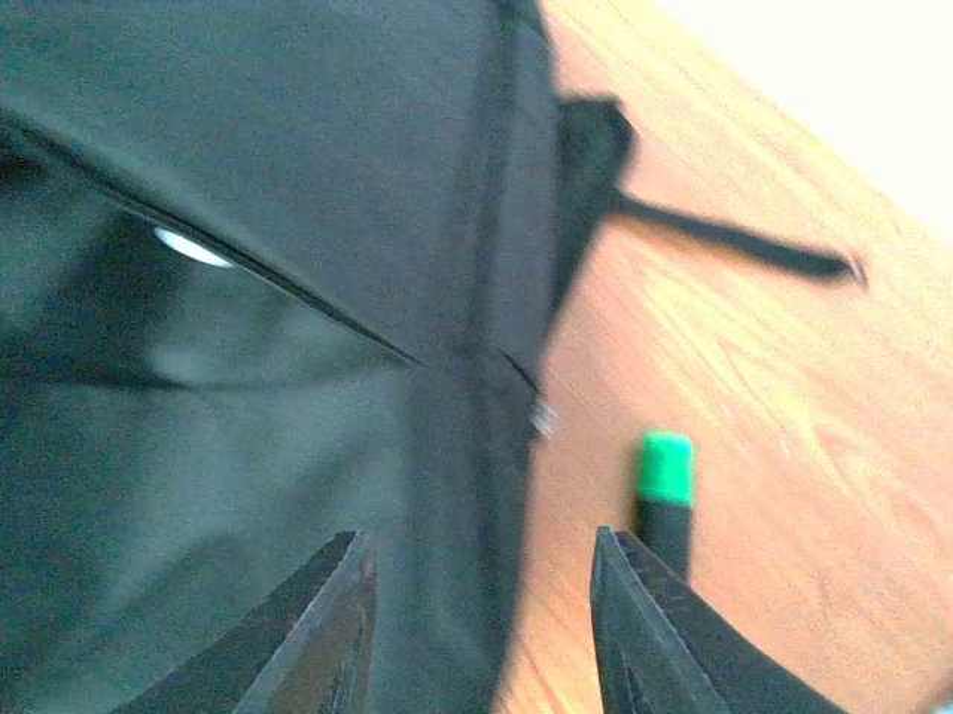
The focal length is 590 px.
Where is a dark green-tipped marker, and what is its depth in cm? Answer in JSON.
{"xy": [666, 469], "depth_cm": 28.2}
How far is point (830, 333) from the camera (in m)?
0.342
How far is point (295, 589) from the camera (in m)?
0.072
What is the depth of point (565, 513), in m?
0.282
